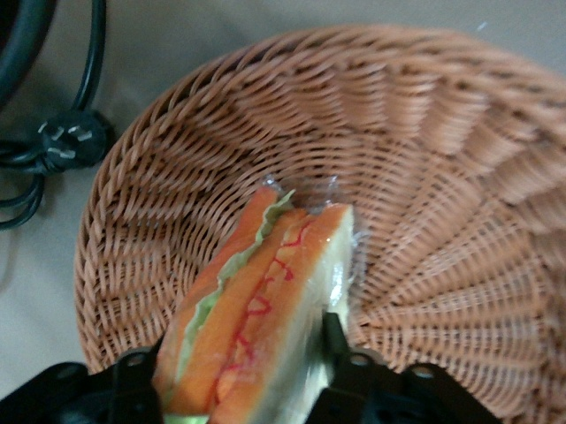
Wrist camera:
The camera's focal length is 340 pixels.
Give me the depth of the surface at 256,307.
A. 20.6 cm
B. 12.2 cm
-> B
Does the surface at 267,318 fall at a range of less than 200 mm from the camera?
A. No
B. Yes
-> B
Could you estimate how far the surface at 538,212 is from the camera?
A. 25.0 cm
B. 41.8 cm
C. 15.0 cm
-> C
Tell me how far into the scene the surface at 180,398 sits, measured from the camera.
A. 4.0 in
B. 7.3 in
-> A
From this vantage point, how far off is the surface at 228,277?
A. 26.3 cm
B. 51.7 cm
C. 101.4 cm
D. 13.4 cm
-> D
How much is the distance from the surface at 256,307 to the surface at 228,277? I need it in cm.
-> 1.9 cm
